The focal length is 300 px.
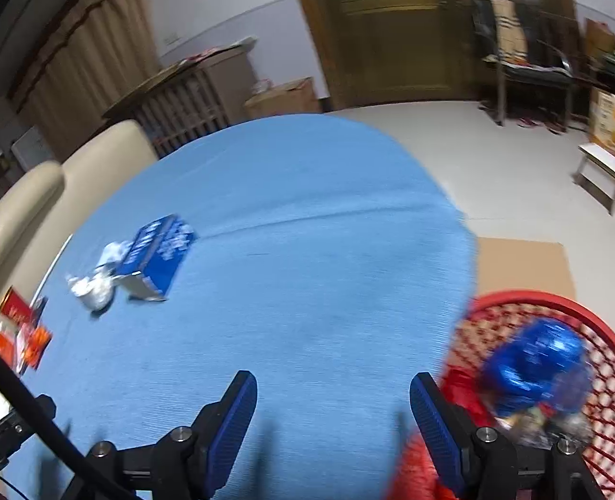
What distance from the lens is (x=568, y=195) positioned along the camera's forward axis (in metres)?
0.97

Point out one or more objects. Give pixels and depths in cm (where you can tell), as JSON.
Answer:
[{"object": "carton", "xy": [159, 260], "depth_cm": 26.9}, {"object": "paper", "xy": [94, 291], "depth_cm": 28.2}, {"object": "small bench", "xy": [608, 171]}, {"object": "red mesh basket", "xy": [613, 391]}, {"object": "flat cardboard sheet", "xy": [522, 267], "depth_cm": 34.8}, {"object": "blue crumpled wrapper", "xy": [536, 367], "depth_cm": 16.6}]

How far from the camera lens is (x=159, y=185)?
53.2 centimetres

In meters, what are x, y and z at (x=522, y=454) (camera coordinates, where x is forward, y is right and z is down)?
(0.051, 0.062, 0.056)

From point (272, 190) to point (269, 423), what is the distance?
0.842 feet

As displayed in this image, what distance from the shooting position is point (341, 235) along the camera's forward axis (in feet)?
0.80

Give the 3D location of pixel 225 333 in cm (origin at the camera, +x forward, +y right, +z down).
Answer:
(20.9, -6.2, 6.1)

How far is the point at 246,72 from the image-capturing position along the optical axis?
6.854ft

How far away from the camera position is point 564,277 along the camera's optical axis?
313 millimetres

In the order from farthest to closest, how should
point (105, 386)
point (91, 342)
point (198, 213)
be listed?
point (198, 213) > point (91, 342) > point (105, 386)

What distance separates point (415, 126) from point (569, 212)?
3.832ft

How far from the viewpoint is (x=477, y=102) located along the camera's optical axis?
1928 mm

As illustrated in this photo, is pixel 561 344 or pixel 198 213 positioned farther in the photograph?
pixel 198 213

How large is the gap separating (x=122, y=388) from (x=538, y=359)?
1.163ft

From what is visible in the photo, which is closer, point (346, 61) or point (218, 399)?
point (218, 399)

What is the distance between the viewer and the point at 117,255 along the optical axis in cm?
32.8

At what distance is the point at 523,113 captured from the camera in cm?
164.8

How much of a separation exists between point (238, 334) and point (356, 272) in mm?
97
